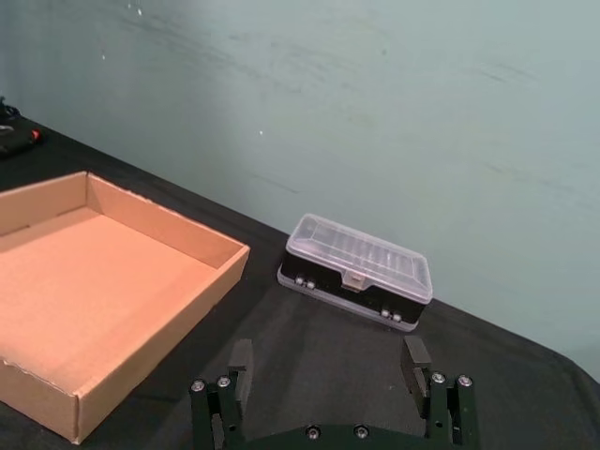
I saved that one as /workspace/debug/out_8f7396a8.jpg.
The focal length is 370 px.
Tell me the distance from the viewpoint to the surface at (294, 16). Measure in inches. That's 25.5 in.
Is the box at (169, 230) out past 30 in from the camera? Nope.
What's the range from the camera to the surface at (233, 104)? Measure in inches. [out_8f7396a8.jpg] About 29.1 in from the camera.
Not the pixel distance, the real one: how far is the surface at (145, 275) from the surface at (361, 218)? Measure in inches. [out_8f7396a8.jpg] roughly 18.9 in
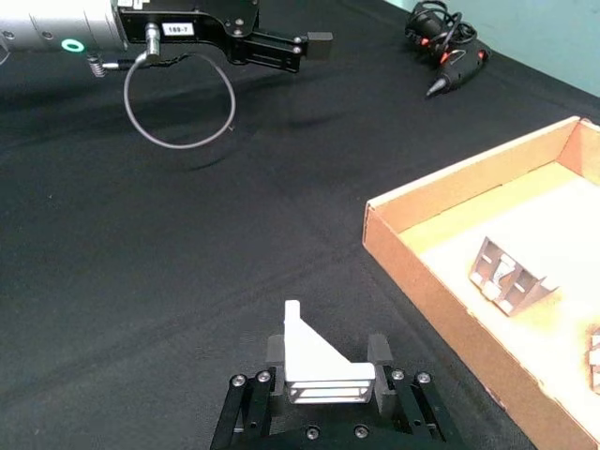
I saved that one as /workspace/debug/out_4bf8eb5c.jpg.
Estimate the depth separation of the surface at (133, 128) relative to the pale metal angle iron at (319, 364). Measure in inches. By about 8.6 in.
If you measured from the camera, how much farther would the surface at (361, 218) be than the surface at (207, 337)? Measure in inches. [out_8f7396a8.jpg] Close to 17.2 in.
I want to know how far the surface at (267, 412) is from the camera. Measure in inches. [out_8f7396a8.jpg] Roughly 10.1 in from the viewpoint.
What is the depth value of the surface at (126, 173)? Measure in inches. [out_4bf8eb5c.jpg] I'd estimate 12.5 in.
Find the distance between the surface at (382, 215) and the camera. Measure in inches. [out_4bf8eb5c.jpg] 9.3 in or so.
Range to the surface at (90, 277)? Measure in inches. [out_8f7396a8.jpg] Roughly 12.4 in from the viewpoint.
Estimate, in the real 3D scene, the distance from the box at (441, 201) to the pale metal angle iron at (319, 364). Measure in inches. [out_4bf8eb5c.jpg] My estimate is 6.5 in.
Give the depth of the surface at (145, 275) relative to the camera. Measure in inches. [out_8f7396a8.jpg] Its depth is about 13.3 in.
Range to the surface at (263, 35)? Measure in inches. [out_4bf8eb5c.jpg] It's about 10.2 in away.
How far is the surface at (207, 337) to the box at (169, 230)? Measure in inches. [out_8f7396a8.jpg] Somewhere around 5.3 in.
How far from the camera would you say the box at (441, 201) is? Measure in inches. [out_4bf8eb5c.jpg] Around 10.3 in.
